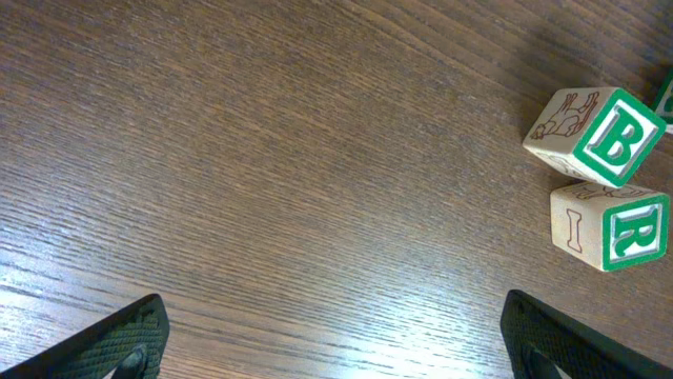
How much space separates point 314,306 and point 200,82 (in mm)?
116

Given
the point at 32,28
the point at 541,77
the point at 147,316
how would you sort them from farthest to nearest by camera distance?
1. the point at 541,77
2. the point at 32,28
3. the point at 147,316

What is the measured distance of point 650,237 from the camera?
0.473ft

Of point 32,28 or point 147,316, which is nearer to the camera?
point 147,316

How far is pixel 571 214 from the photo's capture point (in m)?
0.157

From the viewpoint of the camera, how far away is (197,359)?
6.72 inches

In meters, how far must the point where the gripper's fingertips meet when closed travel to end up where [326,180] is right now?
0.071

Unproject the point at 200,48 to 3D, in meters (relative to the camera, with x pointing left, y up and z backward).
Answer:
(0.056, 0.057, -0.137)

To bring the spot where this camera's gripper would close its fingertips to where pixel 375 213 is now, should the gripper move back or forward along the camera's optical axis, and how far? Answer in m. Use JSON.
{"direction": "forward", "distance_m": 0.066}

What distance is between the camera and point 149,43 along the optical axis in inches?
5.29

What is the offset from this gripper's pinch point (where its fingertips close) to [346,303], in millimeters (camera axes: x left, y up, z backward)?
(-5, -23, -76)

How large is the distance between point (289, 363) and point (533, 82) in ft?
0.596

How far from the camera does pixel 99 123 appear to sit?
139 mm

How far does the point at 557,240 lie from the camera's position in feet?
0.562

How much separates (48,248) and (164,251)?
0.049 metres

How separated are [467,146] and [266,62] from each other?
0.318ft

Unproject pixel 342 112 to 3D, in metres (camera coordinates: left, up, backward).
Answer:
(-0.002, 0.034, -0.149)

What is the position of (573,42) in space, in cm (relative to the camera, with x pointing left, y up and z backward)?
(-10.6, 6.7, -15.2)

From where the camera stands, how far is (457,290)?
177 mm

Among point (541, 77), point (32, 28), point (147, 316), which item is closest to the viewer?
point (147, 316)

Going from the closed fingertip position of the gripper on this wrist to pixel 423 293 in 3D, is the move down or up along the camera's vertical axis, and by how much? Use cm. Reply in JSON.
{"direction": "down", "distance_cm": 1.9}

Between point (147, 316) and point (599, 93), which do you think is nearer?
point (147, 316)

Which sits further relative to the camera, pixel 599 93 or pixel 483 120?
pixel 483 120

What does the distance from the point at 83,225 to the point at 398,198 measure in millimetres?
141

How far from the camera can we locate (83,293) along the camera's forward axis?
156 mm

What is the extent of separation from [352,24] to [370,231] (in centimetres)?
9.1

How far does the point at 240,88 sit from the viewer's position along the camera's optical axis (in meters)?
0.142
